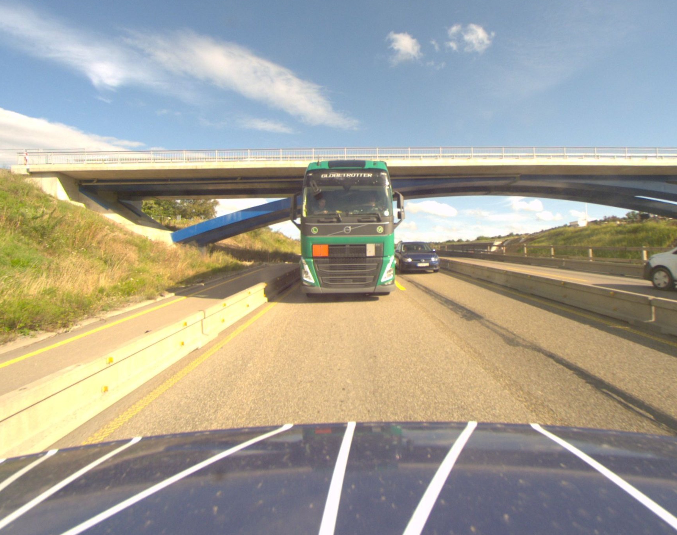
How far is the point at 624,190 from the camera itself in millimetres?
30167

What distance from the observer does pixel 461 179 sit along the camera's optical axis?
1156 inches

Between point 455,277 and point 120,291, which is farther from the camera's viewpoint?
point 455,277

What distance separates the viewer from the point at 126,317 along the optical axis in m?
8.90

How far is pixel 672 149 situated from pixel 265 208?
32976 millimetres

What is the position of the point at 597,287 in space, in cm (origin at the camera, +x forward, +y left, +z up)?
(1102, -822, -63)

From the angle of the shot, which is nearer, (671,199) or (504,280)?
(504,280)

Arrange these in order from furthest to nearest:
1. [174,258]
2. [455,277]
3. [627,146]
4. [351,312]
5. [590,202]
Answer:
[590,202]
[627,146]
[174,258]
[455,277]
[351,312]

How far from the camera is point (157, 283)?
12711mm

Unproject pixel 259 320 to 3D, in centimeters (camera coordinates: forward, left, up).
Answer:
(787, 167, -113)

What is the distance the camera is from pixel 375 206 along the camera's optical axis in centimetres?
1103

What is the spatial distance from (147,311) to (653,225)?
70.7 metres

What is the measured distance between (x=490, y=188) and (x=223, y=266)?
86.8 ft

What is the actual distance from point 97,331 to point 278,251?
3470 centimetres

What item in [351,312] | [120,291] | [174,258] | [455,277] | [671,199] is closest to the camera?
[351,312]

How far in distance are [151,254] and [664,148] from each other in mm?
37435

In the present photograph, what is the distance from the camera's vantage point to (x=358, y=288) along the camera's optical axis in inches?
344

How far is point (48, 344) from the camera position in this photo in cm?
652

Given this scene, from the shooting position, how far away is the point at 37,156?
2747 centimetres

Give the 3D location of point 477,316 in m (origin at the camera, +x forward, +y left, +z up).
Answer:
(7.48, -2.93, -1.01)

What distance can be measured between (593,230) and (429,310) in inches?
3069

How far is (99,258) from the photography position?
48.4ft

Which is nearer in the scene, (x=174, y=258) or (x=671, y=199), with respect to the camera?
(x=174, y=258)
